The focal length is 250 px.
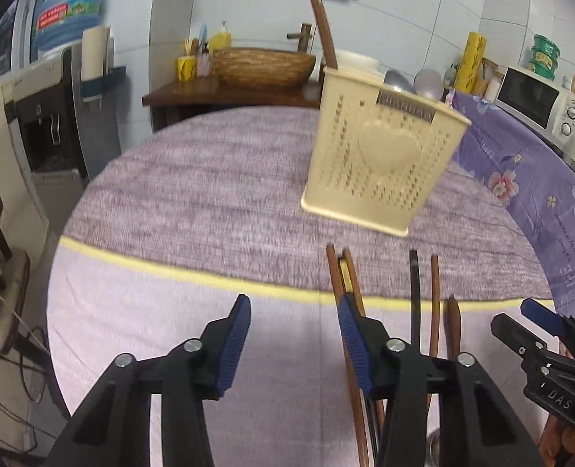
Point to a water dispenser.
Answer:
[47, 128]

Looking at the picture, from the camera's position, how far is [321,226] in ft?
0.852

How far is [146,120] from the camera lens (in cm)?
74.3

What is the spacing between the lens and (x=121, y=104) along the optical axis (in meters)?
0.675

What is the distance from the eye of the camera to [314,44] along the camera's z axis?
888mm

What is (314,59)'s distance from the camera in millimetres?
708

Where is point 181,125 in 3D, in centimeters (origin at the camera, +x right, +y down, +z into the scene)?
(-21.0, -21.3, 41.7)

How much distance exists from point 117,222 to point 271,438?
0.822 feet

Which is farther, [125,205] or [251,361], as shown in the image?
[125,205]

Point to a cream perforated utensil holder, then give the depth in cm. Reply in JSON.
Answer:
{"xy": [381, 156], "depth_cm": 20.8}

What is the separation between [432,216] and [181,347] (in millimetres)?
345

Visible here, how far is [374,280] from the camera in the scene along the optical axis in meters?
0.217

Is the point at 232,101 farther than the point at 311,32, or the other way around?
the point at 311,32

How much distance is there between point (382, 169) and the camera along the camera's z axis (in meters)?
0.218

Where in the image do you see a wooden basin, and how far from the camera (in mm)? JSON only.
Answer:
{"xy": [263, 64], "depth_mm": 628}

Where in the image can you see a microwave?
(534, 97)

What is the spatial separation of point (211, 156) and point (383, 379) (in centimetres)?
35.0

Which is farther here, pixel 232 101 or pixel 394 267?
pixel 232 101

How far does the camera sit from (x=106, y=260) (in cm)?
18.7

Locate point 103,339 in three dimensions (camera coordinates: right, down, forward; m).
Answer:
(-0.144, 0.082, 0.137)

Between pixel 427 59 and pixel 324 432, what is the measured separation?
4.853ft
